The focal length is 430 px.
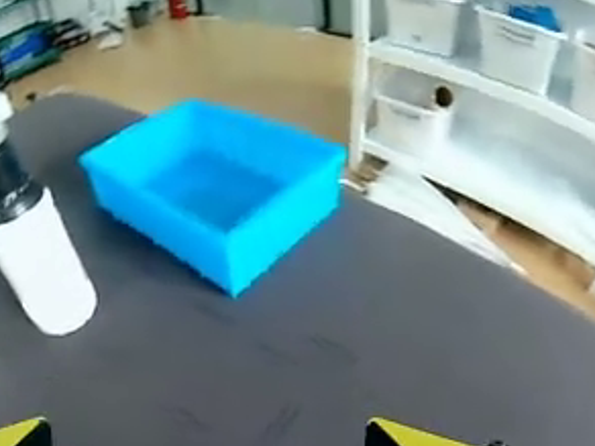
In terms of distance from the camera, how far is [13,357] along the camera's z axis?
30.8cm

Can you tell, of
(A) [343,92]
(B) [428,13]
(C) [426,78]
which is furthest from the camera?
(A) [343,92]

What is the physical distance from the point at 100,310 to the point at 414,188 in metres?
1.317

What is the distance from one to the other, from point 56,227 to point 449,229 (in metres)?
1.280

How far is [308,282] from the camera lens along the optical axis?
381 millimetres

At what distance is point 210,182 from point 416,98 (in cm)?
131.3

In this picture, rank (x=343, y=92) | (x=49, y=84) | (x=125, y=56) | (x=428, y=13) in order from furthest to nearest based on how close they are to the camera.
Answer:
(x=125, y=56), (x=49, y=84), (x=343, y=92), (x=428, y=13)

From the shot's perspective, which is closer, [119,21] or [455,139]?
[455,139]

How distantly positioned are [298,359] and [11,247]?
0.233 metres

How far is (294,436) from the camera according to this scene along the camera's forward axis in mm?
272

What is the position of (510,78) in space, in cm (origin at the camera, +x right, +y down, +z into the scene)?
(67.2, -46.1, 117.6)

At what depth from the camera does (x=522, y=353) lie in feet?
1.061

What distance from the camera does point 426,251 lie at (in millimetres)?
411

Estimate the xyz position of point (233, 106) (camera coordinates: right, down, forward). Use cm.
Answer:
(-35.7, -68.6, 245.1)

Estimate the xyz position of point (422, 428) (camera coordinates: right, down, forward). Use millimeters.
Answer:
(95, 143, 276)

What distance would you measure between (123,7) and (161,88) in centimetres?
281.0

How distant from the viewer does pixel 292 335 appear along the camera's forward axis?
1.115 ft

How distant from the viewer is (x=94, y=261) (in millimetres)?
403

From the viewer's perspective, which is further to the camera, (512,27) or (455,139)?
(455,139)

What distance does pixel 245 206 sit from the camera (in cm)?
46.1

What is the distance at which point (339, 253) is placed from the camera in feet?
1.340

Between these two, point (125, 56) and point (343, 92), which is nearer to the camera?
point (343, 92)

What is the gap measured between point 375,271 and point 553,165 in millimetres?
1541
